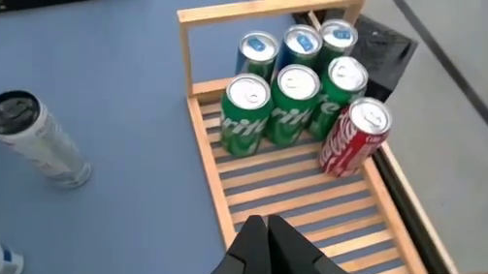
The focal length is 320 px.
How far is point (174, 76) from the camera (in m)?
0.545
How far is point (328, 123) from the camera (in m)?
0.459
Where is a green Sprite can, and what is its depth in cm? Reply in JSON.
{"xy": [295, 88], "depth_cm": 39.4}
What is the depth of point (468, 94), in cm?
164.5
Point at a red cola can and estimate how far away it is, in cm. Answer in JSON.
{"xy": [360, 131], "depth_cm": 37.9}
